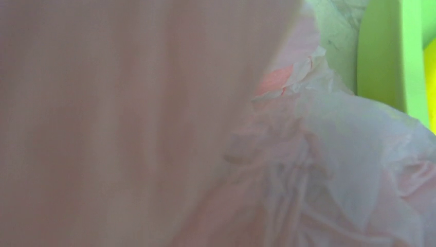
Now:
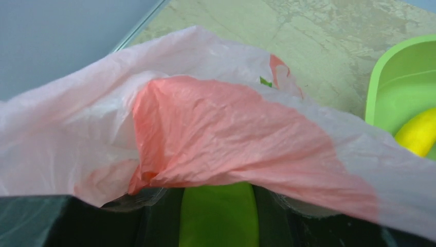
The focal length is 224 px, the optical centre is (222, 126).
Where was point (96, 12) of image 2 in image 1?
out of view
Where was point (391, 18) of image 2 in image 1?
out of view
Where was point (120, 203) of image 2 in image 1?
on the gripper
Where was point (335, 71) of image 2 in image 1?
out of view
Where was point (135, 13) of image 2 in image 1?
out of view
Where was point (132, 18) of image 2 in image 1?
out of view
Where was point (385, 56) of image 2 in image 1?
out of view
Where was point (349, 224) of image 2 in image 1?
on the gripper
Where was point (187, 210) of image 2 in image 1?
moved
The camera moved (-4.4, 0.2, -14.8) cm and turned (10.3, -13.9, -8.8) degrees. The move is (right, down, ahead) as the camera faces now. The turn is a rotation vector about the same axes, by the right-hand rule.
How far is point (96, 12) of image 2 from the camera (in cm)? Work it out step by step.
In image 1: out of view, so can't triangulate
Depth: about 41.7 cm
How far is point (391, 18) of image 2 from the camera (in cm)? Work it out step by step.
In image 1: out of view, so can't triangulate
Depth: about 32.8 cm
